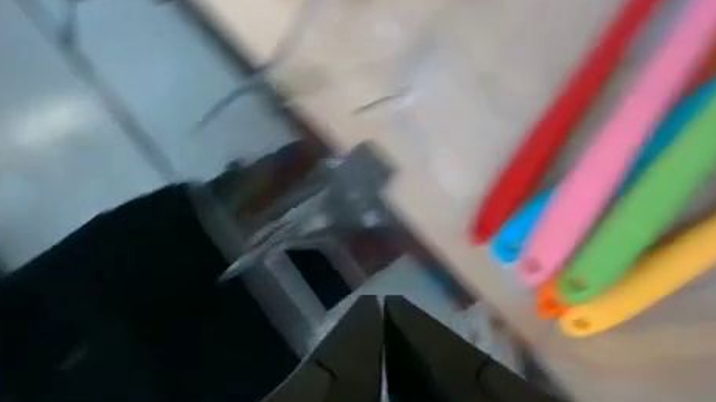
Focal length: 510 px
### How far off is the point at column 356, row 399 from whoever took this picture? A rough figure will do.
I'd estimate 6 cm.

### Next: the point at column 713, row 306 or the point at column 89, row 252, which is closer to the camera?
The point at column 713, row 306.

### Range to the point at column 561, row 174? A rough figure will do.
Estimated at 21 cm.

### From the camera's point of view, is the point at column 542, row 242 or the point at column 33, row 98 farther away?
That's the point at column 33, row 98.

### Please report the distance between the lens and the point at column 45, row 315. A rough figure will do.
About 37 cm.

